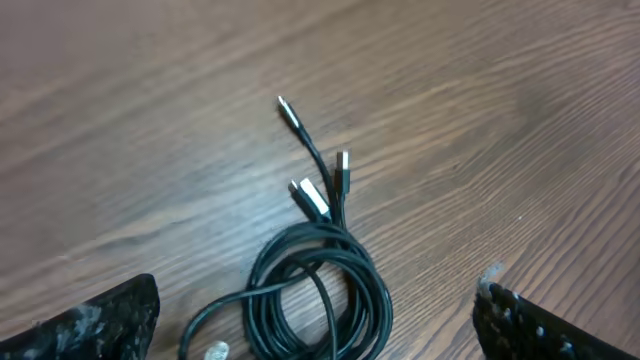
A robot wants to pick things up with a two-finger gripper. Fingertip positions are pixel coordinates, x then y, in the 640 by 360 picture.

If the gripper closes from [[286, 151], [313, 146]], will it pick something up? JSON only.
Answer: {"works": false, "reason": "slips"}

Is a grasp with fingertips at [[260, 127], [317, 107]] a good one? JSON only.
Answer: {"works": true}

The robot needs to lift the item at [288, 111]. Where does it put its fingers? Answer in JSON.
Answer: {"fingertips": [[279, 132], [308, 115]]}

